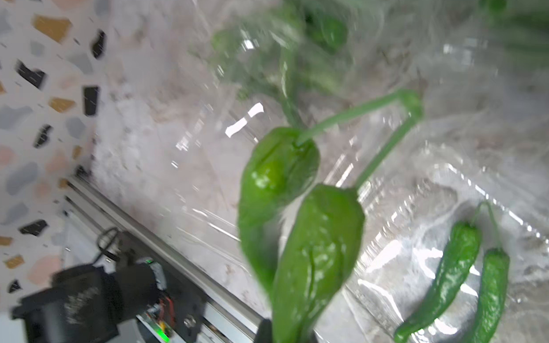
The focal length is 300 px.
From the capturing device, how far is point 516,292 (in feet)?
0.671

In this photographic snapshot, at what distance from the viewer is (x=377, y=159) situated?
0.253 meters

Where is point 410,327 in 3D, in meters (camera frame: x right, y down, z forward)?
(0.107, 0.114, 0.231)

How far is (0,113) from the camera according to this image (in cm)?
50.0

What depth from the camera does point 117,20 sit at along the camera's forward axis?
1.573 feet

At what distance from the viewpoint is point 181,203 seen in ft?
1.335

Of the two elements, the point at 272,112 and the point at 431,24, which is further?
the point at 272,112

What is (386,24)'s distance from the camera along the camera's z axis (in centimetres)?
24.5

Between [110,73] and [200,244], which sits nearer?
[200,244]

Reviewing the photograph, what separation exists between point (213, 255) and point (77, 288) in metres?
0.147

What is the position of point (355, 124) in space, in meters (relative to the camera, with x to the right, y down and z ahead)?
(0.073, -0.039, 0.265)

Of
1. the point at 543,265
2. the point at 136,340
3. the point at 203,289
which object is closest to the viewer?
the point at 543,265

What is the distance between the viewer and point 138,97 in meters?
0.456

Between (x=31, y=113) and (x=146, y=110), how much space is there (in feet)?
0.814

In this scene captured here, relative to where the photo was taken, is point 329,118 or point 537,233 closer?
point 537,233

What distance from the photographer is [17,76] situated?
0.500 meters

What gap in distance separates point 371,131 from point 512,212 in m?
0.115

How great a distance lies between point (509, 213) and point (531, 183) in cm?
2.3

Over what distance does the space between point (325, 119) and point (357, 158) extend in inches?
1.77

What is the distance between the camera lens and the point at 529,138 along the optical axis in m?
0.196

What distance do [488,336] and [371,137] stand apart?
0.156 m

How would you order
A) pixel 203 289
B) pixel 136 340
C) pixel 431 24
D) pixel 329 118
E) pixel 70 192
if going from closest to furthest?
pixel 431 24
pixel 329 118
pixel 203 289
pixel 136 340
pixel 70 192

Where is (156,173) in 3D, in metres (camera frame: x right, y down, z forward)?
(-0.168, 0.003, 0.435)
